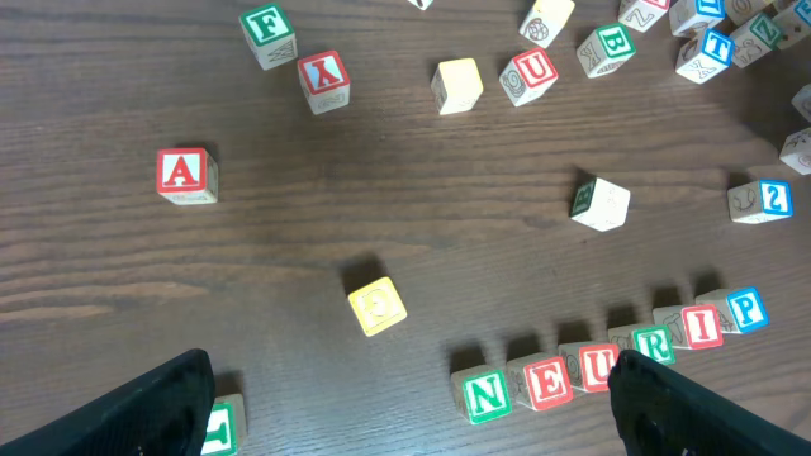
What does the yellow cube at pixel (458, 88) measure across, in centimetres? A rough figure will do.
about 4 cm
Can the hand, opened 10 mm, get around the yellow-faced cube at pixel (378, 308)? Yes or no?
no
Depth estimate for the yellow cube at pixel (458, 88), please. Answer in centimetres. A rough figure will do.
about 31 cm
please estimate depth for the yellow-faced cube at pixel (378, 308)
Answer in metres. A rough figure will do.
about 0.27 m
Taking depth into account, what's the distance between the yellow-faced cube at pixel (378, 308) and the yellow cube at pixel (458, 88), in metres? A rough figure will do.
about 0.17 m
